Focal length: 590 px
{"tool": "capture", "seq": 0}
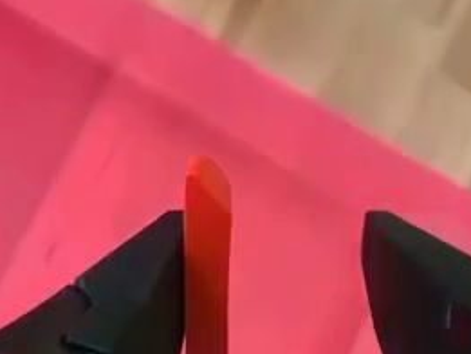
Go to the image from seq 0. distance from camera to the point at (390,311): 9.4 cm.
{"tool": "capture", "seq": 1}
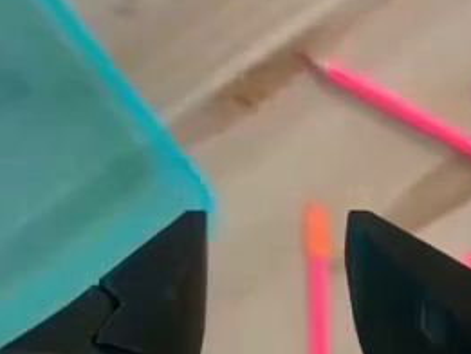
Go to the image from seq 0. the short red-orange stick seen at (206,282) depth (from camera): 9.9 cm.
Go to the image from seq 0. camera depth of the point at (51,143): 24.7 cm.
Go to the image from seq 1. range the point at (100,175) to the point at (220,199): 5.5 cm.
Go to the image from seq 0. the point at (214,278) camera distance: 9.9 cm.
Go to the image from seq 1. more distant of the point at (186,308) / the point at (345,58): The point at (345,58).
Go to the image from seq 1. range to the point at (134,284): 7.5 cm.
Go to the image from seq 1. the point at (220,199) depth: 26.5 cm.
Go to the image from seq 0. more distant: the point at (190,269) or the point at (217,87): The point at (217,87).
